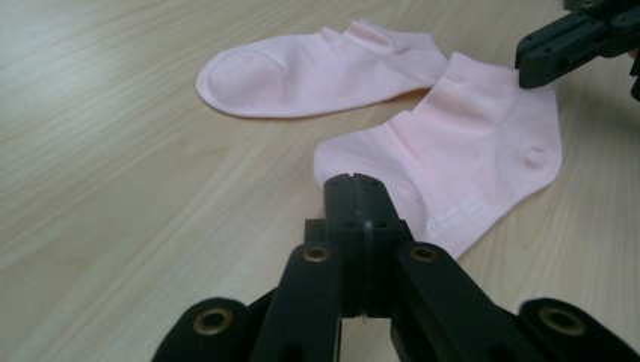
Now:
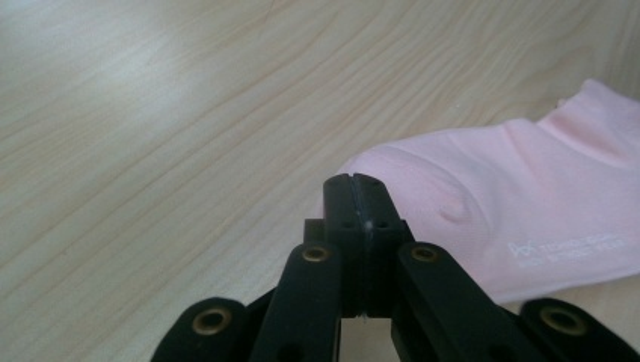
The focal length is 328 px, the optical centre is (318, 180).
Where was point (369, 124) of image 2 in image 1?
[237, 29]
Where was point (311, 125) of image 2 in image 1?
[197, 27]
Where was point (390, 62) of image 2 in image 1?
out of view
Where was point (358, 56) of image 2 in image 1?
out of view
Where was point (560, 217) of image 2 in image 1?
[349, 76]
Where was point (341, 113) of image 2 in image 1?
[219, 23]
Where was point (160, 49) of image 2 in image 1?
out of view
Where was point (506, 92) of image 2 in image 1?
[335, 19]
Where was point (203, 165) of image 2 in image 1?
[117, 43]
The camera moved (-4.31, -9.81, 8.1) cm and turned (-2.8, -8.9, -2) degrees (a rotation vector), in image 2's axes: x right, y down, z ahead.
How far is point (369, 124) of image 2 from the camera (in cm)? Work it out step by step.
In image 1: (237, 29)
Lens distortion: small
With the camera's turn undone = (237, 29) rotated by (2.8, 8.9, 2) degrees = (294, 11)
Disparity in y = 11 - 124 = -113 px
Pixels from centre = 11 - 180 = -169 px
Depth = (focal length * move down - pixels from centre * move ahead) / disparity = (328 * (-9.81) - (-169) * 8.1) / (-113) = (-3217.68 - (-1368.9)) / (-113) = -1848.78 / (-113) = 16.4 cm
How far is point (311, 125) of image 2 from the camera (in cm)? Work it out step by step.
In image 1: (197, 27)
Lens distortion: small
With the camera's turn undone = (197, 27) rotated by (2.8, 8.9, 2) degrees = (255, 11)
Disparity in y = 11 - 125 = -114 px
Pixels from centre = 11 - 180 = -169 px
Depth = (focal length * move down - pixels from centre * move ahead) / disparity = (328 * (-9.81) - (-169) * 8.1) / (-114) = (-3217.68 - (-1368.9)) / (-114) = -1848.78 / (-114) = 16.2 cm
